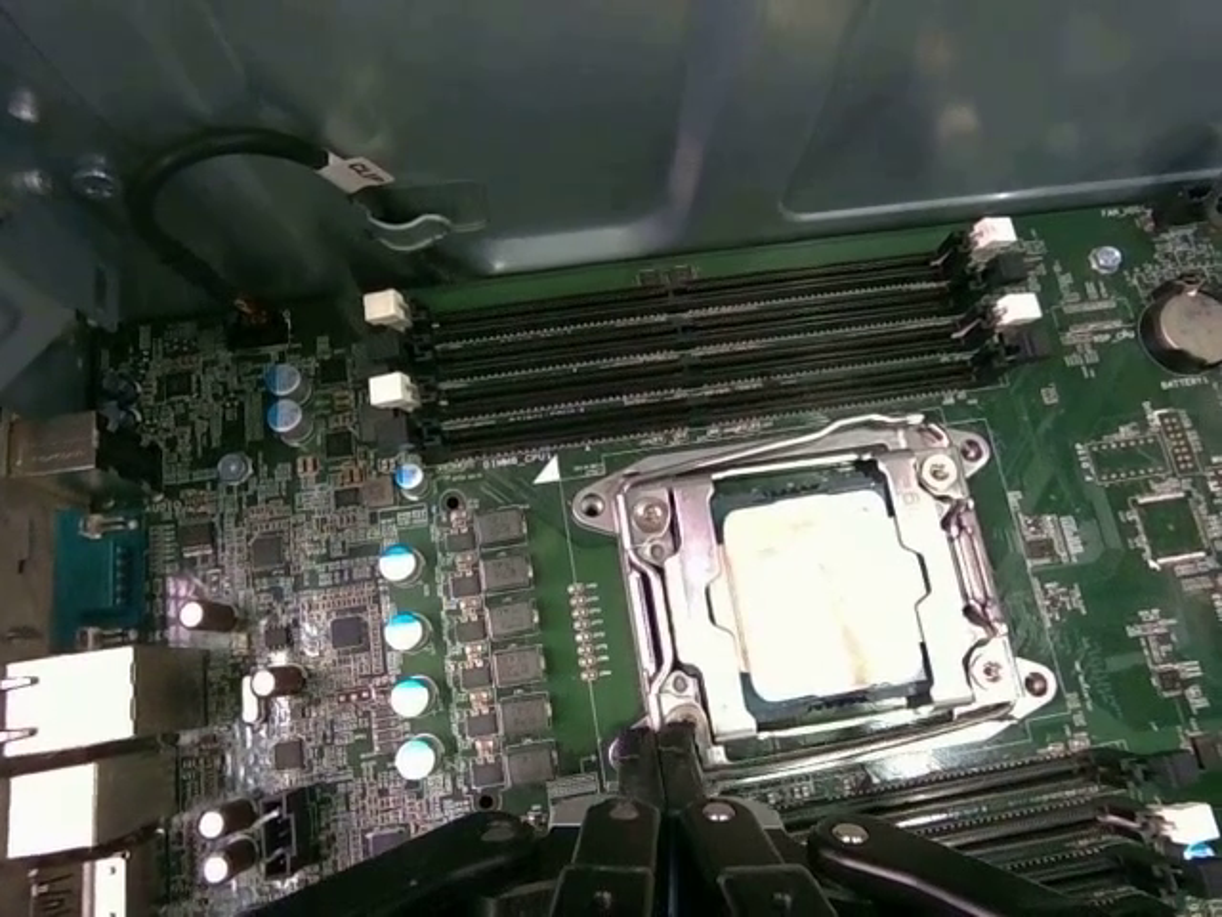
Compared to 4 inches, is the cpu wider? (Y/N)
N
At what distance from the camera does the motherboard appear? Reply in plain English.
The camera is 6.8 inches from the motherboard.
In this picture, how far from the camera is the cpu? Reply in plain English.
6.6 inches from the camera.
